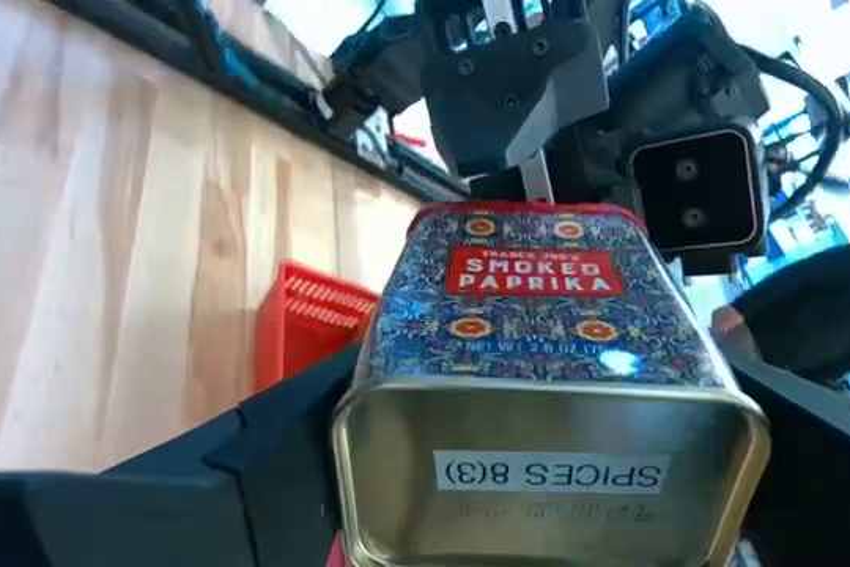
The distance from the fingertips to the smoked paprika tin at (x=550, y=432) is 0.035 m.
